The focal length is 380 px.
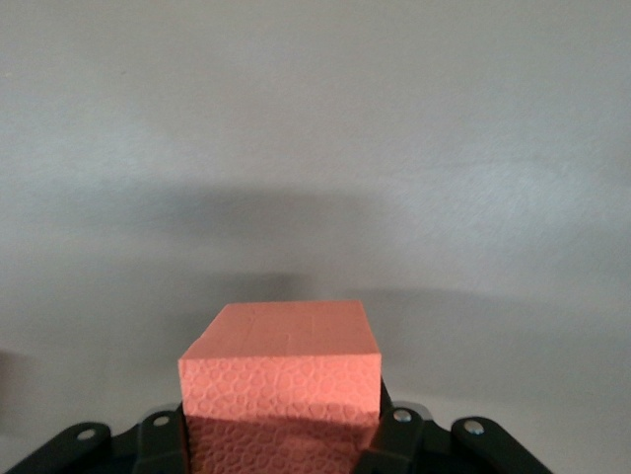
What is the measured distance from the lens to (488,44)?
0.734 ft

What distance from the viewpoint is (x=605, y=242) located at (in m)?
0.227

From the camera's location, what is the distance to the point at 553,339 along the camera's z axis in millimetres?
234

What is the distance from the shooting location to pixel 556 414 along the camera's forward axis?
0.238 m

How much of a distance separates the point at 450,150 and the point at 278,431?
0.186m

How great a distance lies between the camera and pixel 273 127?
0.242 meters

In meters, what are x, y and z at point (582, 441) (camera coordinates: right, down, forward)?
(0.166, 0.128, 0.238)

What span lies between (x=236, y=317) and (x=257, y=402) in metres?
0.051

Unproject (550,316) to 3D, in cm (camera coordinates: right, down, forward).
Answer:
(14.4, 4.8, 23.4)

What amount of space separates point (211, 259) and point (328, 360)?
0.160 meters

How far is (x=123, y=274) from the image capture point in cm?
26.1

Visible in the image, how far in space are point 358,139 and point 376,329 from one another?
0.396 ft

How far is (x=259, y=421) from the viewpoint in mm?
116

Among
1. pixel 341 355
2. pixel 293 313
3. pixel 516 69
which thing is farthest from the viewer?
pixel 516 69

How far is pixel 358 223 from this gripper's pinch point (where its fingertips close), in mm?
110

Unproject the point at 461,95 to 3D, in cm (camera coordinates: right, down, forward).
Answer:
(8.7, -8.6, 22.8)

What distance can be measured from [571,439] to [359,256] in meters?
0.177

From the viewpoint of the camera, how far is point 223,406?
114mm

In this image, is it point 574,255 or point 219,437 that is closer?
point 219,437

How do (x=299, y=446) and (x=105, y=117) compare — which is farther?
(x=105, y=117)

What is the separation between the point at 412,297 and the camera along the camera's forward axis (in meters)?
0.242

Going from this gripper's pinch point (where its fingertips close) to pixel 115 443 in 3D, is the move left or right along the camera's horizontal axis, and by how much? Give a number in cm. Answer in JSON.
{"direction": "left", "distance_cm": 4.7}

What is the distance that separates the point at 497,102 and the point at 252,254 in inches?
6.97

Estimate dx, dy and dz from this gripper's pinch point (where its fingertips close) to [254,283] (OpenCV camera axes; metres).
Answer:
(-0.031, -0.030, 0.088)

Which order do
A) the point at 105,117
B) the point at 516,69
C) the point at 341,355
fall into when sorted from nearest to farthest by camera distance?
1. the point at 341,355
2. the point at 516,69
3. the point at 105,117

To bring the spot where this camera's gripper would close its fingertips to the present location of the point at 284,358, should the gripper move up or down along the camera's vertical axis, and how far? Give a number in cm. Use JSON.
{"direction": "up", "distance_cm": 2.4}
